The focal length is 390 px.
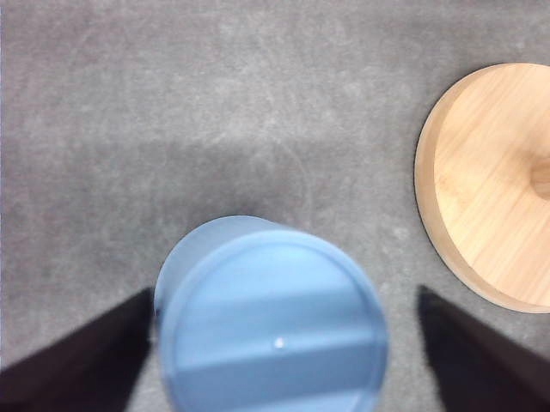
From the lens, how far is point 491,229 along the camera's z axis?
219 millimetres

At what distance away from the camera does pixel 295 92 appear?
0.222 meters

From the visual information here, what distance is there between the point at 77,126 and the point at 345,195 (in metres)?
0.144

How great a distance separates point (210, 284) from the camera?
9.3cm

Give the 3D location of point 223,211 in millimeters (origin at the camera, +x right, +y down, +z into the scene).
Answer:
(-33, 3, 206)

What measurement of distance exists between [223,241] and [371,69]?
0.176m

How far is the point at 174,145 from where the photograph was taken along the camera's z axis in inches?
8.08

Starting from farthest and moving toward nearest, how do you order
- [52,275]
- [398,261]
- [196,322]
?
[398,261], [52,275], [196,322]

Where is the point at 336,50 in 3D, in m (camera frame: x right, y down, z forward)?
(0.030, -0.091, 0.230)

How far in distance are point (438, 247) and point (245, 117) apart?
0.131 metres

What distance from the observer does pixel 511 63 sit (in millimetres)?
241

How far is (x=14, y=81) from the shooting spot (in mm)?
195

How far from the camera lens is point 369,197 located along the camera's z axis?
222mm

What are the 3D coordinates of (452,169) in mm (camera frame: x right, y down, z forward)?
(93, -20, 220)

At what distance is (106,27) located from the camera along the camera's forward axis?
8.14 inches

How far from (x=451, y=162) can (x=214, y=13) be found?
15.7cm

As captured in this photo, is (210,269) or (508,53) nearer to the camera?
(210,269)

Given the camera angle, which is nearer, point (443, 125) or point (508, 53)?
point (443, 125)

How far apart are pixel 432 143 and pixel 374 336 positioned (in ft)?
0.507

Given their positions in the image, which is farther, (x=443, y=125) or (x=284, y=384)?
(x=443, y=125)

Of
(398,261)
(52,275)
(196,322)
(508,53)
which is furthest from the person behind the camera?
(508,53)

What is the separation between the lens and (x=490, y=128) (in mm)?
228

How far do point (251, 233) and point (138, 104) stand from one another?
140mm
